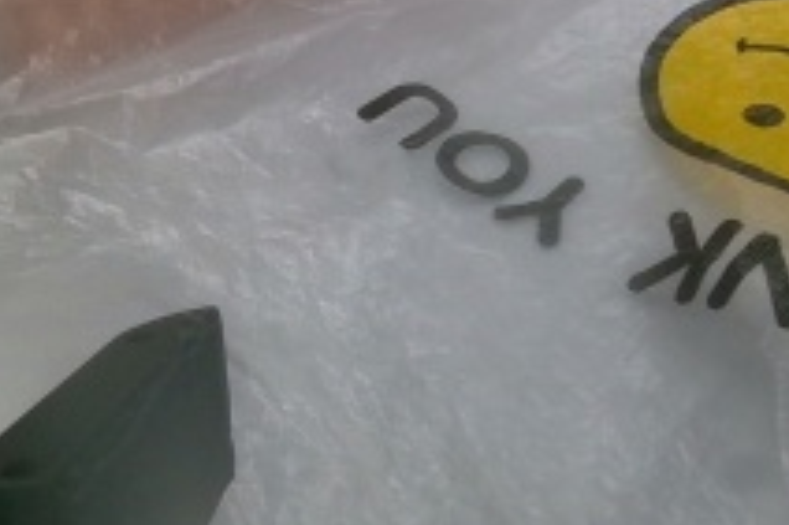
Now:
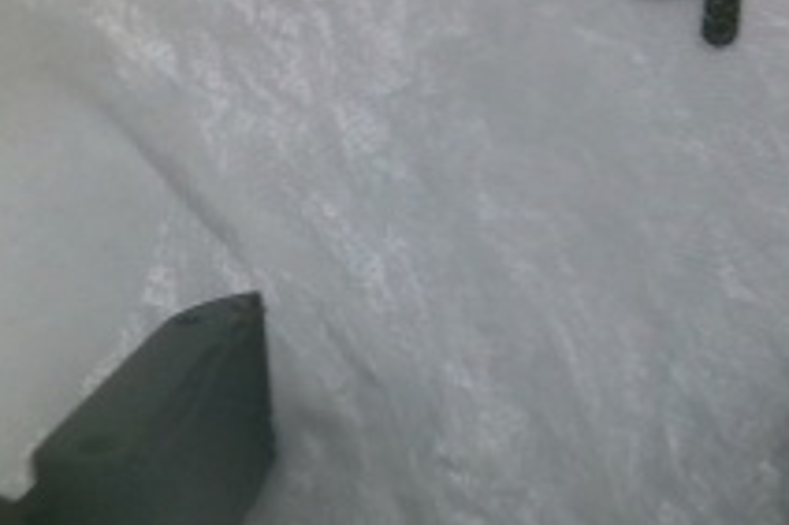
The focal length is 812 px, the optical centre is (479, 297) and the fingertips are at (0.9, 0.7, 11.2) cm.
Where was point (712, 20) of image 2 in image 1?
[544, 231]
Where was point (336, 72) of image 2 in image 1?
[319, 284]
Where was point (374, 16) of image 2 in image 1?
[339, 250]
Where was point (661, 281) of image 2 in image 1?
[521, 379]
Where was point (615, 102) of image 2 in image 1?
[488, 283]
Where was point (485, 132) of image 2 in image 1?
[411, 308]
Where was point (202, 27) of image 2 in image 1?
[238, 265]
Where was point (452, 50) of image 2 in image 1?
[387, 264]
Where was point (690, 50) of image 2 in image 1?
[531, 249]
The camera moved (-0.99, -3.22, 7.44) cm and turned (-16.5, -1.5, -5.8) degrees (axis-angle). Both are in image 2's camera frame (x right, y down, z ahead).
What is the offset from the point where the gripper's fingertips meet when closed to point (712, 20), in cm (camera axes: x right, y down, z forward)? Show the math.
Match in image 1: (544, 231)
Lens distortion: small
Corrected for the turn = (544, 231) rotated by (16.5, 1.5, 5.8) degrees = (590, -8)
Disparity in x = 590 - 712 = -122 px
Pixels from centre = 590 - 479 = 111 px
Depth = (focal length · move right - pixels from centre · move ahead) / disparity = (812 · (-0.99) - 111 · 7.44) / (-122) = (-803.88 - 825.84) / (-122) = -1629.72 / (-122) = 13.4 cm
Right of the camera = (x - centre x) · depth / focal length = (712 - 479) · 13.4 / 812 = 3.8 cm
Down from the camera = (y - centre y) · depth / focal length = (20 - 297) · 13.4 / 812 = -4.6 cm
Offset = (right, down, depth) - fingertips = (3.8, -4.6, 13.4) - (0.9, 0.7, 11.2) = (2.9, -5.3, 2.2) cm
If I closed now, would that point be between the fingertips? no
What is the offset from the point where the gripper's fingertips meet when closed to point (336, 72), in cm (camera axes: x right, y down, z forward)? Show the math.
Match in image 1: (319, 284)
Lens distortion: small
Corrected for the turn = (319, 284) rotated by (16.5, 1.5, 5.8) degrees = (348, 27)
Disparity in y = 27 - 72 = -45 px
Pixels from centre = 27 - 297 = -270 px
Depth = (focal length · move down - pixels from centre · move ahead) / disparity = (812 · (-3.22) - (-270) · 7.44) / (-45) = (-2614.64 - (-2008.8)) / (-45) = -605.84 / (-45) = 13.5 cm
Right of the camera = (x - centre x) · depth / focal length = (336 - 479) · 13.5 / 812 = -2.4 cm
Down from the camera = (y - centre y) · depth / focal length = (72 - 297) · 13.5 / 812 = -3.7 cm
Offset = (right, down, depth) - fingertips = (-2.4, -3.7, 13.5) - (0.9, 0.7, 11.2) = (-3.3, -4.4, 2.3) cm
If I closed now, would that point be between the fingertips? no
